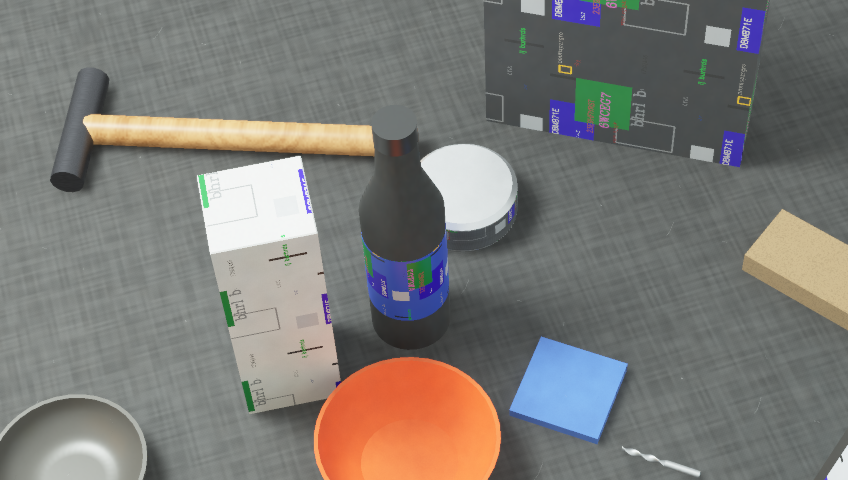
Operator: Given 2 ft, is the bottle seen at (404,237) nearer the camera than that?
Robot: nope
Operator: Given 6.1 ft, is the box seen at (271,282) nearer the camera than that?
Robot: yep
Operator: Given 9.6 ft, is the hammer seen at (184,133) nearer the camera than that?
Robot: yep
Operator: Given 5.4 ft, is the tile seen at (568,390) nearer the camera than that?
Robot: yep
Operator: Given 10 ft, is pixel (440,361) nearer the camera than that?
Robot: yep
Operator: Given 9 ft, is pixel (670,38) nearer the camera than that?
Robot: yep
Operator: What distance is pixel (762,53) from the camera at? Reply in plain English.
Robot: Its depth is about 4.9 ft.
